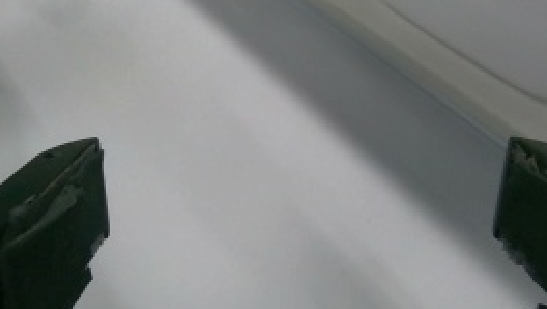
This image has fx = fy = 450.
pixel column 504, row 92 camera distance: 17.9cm
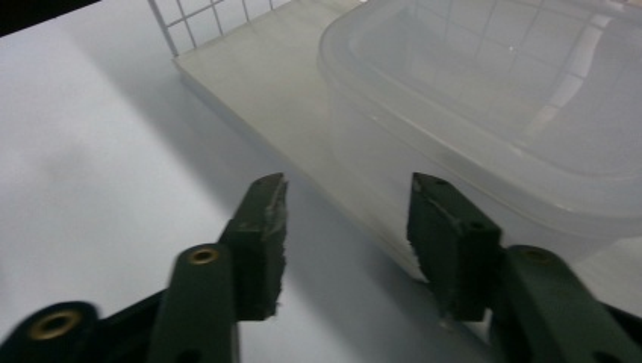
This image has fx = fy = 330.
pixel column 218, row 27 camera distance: 28.2cm
